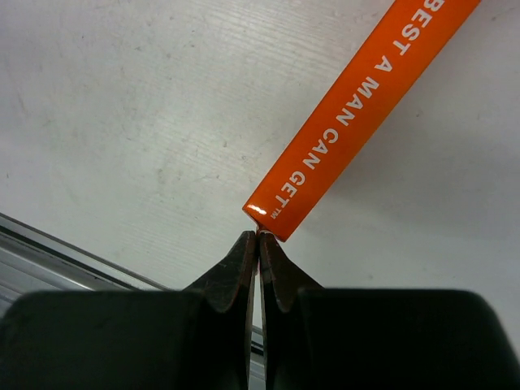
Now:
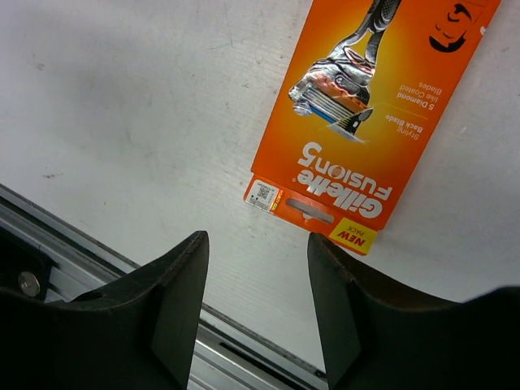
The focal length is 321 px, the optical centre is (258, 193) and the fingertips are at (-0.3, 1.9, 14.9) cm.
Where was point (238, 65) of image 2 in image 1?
[129, 26]
